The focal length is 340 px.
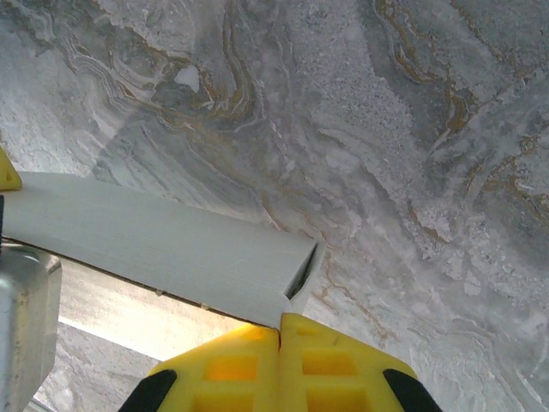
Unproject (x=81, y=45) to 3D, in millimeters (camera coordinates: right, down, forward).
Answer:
(-158, -131, 270)

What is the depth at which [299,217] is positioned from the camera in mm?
247

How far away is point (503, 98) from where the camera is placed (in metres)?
0.228

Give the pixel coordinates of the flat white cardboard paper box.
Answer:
(171, 249)

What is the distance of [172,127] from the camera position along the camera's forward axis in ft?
0.853

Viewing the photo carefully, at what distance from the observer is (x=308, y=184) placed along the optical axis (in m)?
0.246

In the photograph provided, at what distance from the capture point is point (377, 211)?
239mm

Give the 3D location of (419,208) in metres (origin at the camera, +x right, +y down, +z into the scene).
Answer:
(0.101, 0.001, 0.236)

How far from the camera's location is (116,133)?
26.6 centimetres

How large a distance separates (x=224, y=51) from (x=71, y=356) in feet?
0.893

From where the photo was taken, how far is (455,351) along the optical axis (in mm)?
232

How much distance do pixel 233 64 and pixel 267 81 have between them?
1.16 inches

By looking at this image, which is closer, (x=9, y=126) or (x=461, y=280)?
(x=461, y=280)

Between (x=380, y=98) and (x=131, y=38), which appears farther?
(x=131, y=38)

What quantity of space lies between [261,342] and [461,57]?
0.807ft

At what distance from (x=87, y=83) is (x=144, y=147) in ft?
0.240

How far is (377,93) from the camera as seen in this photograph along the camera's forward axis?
24.0 cm

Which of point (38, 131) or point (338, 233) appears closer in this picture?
point (338, 233)
